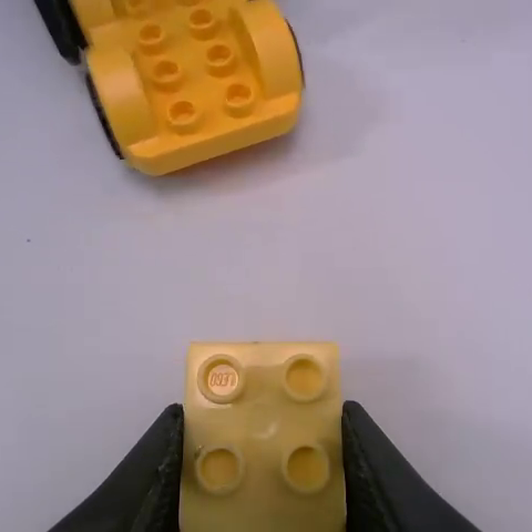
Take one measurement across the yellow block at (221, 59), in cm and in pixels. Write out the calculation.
Real span ≈ 5.6 cm
Opposite edges: (98, 92), (294, 41)
Span in the image = √((294 − 98)² + (92 − 41)²) = 203 px
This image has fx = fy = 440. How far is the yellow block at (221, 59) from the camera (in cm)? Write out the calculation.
Distance = focal length × real span ÷ span in the image = 440 × 5.6 ÷ 203 = 12.1 cm
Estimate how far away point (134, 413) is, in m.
0.116
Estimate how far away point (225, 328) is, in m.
0.124
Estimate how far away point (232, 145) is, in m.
0.130
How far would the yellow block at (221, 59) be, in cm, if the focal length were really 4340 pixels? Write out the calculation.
Distance = focal length × real span ÷ span in the image = 4340 × 5.6 ÷ 203 = 119.7 cm
